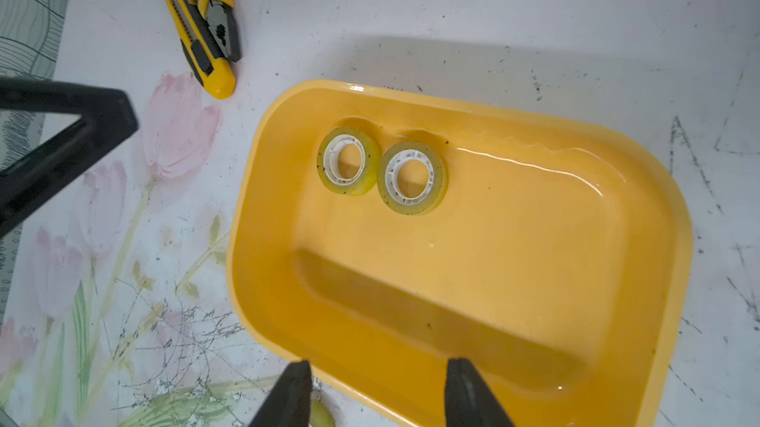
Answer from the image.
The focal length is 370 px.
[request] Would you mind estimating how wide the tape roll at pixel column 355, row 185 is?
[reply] approximately 49 millimeters
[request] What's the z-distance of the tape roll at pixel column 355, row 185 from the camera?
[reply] approximately 270 millimeters
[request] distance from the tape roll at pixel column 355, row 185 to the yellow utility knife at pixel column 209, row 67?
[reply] approximately 187 millimeters
